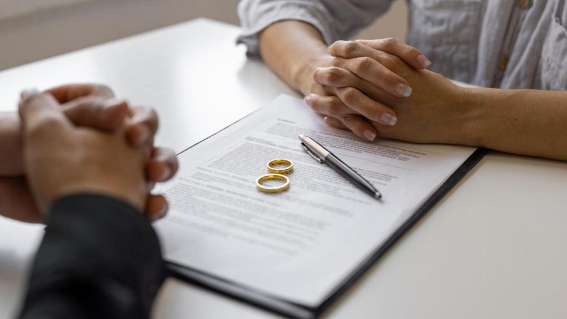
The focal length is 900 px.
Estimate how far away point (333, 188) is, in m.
0.70
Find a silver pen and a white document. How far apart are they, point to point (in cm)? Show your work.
Silver pen: pixel (337, 165), depth ≈ 72.5 cm
White document: pixel (302, 213), depth ≈ 67.1 cm
Gap in the image plane ≈ 4.6 cm
Depth gap = 72.5 - 67.1 = 5.4 cm
Distance = sqrt(gap in the image plane^2 + depth gap^2) = sqrt(4.6^2 + 5.4^2) = 7.1 cm
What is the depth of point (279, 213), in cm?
67.0
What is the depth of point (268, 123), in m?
0.82
